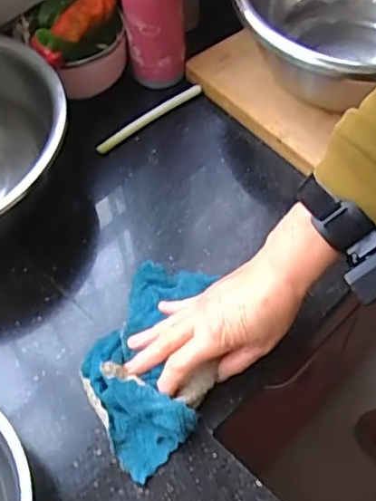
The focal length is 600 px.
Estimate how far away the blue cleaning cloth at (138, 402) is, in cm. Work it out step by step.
Edges: (160, 265), (135, 483)
Real size ≈ 20.0 cm
Apparent size = √((160 - 135)² + (483 - 265)²) = 219 px
Distance = focal length · real size / apparent size = 600 · 20.0 / 219 = 54.8 cm
